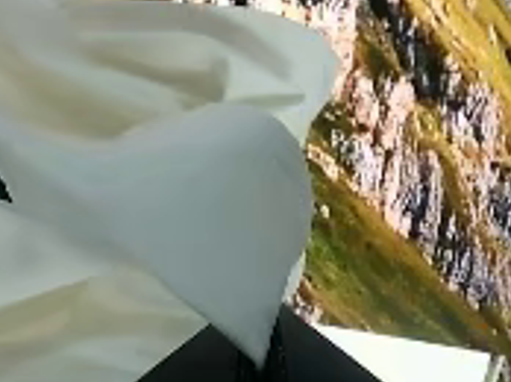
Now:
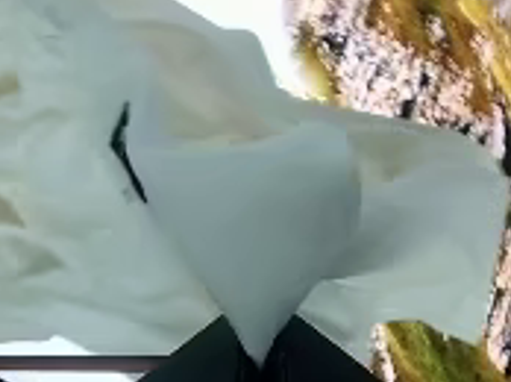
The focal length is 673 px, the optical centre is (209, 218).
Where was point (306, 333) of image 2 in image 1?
on the gripper
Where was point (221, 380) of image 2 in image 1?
on the gripper
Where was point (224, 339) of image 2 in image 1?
on the gripper
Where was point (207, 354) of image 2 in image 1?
on the gripper
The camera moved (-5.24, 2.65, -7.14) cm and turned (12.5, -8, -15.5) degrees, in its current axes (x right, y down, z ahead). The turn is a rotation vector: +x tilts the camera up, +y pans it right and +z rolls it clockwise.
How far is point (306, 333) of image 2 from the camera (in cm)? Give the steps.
In image 1: it moves with the camera, so can't triangulate
Depth ≈ 14.3 cm
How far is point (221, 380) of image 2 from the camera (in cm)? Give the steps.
In image 1: it moves with the camera, so can't triangulate
Depth ≈ 11.8 cm
